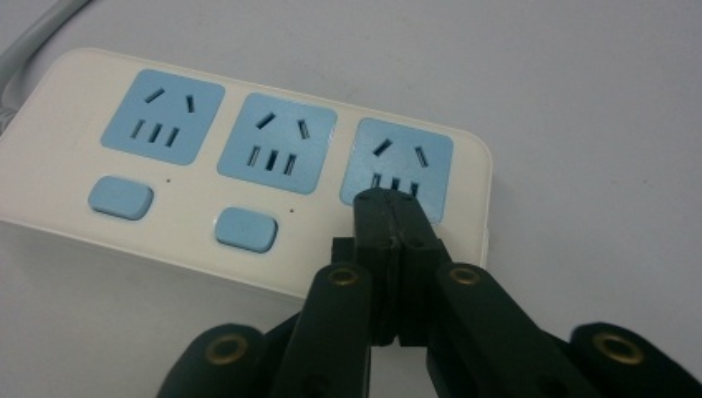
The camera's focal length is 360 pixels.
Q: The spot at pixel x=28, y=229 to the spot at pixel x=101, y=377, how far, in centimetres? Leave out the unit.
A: 5.4
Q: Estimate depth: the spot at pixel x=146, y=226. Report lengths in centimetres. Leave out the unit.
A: 11.2
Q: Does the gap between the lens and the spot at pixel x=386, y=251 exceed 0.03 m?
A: yep
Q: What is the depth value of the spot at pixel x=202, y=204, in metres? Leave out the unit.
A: 0.114
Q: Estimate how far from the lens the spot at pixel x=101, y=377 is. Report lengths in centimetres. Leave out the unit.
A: 12.1
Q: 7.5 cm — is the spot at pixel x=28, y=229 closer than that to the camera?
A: nope
